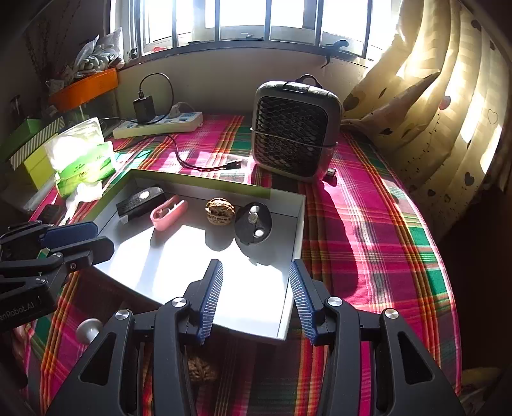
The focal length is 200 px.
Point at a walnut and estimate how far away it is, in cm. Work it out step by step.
Position in the image: (219, 210)
Edges: (206, 211), (234, 211)
Size in the image = 234 - 206 = 28 px
Physical size ~ 3.0 cm
Distance = focal length * physical size / size in the image = 200 * 3.0 / 28 = 21.4 cm
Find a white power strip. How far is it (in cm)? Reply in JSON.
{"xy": [187, 122], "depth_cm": 38.8}
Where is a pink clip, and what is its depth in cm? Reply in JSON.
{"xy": [164, 215], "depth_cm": 21.0}
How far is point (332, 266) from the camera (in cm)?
18.4
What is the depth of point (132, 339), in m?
0.055
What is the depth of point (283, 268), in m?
0.180
